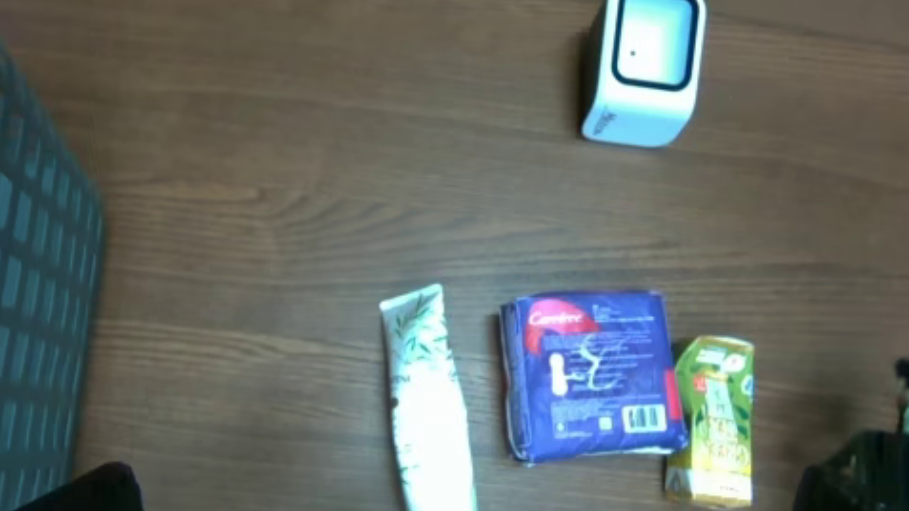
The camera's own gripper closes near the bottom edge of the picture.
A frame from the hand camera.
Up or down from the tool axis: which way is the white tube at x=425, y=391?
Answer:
Shift down.
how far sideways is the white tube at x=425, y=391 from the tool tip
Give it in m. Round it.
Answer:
About 0.02m left, I think.
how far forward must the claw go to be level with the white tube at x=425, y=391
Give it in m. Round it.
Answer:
0.30m.
